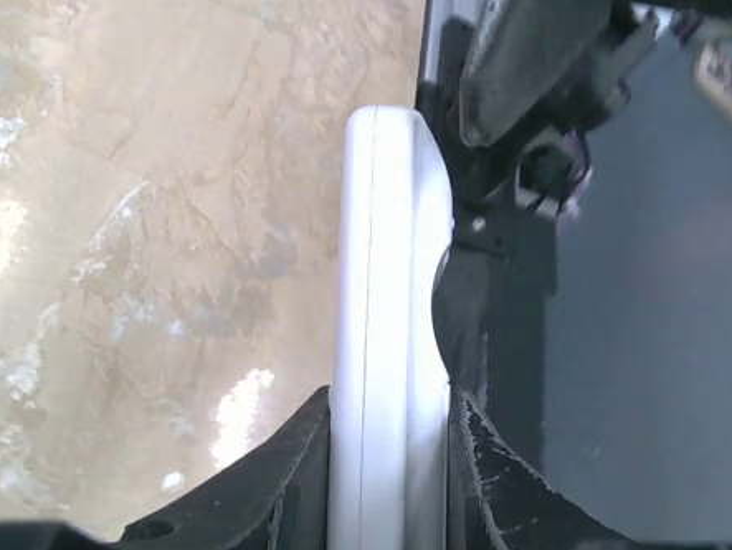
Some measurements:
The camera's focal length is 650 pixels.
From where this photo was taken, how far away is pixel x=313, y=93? 17.2 inches or so.
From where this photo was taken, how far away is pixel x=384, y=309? 4.5 inches or so.
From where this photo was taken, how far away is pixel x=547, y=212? 19.3 inches or so.
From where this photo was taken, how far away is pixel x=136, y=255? 13.7 inches or so.
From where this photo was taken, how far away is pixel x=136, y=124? 14.7 inches or so.
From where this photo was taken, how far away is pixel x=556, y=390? 17.0 inches or so.
